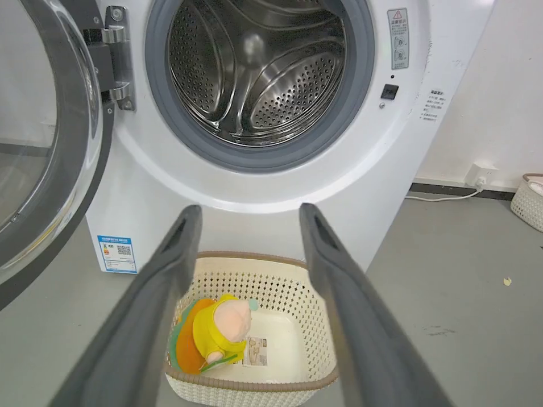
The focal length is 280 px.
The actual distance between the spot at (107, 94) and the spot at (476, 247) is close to forty-six inches.
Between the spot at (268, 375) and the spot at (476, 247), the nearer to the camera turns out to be the spot at (268, 375).
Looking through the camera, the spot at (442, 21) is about fifteen inches away.
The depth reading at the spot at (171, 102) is seventeen inches.
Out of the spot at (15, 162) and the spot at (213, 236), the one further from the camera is the spot at (213, 236).
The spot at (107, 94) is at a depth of fifteen inches.
